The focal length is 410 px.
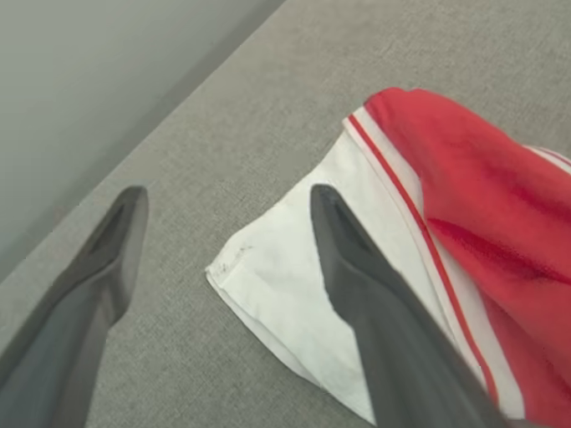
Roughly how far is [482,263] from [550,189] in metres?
0.04

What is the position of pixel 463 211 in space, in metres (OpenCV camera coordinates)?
(0.081, -0.002, 0.206)

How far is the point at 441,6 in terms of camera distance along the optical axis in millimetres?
304

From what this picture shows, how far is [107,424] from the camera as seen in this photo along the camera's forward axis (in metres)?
0.21

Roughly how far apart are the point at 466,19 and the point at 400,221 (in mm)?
165

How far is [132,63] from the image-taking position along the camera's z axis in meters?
0.45

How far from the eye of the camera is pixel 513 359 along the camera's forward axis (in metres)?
0.20

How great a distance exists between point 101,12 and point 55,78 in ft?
0.28

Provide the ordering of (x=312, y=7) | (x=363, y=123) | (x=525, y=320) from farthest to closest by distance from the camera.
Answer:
(x=312, y=7) → (x=363, y=123) → (x=525, y=320)

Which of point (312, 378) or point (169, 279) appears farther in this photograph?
point (169, 279)

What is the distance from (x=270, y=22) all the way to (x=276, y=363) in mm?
271

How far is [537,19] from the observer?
28.4cm

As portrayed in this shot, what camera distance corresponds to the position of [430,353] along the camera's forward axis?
6.8 cm

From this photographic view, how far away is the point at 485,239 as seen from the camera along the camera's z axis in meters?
0.20

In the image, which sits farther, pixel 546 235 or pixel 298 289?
pixel 298 289

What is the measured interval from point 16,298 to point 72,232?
0.06 m

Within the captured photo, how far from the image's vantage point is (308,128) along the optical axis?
0.890 ft

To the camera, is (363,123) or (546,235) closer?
(546,235)

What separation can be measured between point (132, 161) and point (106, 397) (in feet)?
0.53

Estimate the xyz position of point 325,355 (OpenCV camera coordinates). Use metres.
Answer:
(0.018, 0.066, 0.206)

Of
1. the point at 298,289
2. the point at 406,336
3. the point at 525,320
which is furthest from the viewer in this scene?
the point at 298,289

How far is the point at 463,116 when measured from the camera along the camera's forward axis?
207mm

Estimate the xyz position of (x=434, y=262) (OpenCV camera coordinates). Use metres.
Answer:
(0.072, 0.023, 0.219)
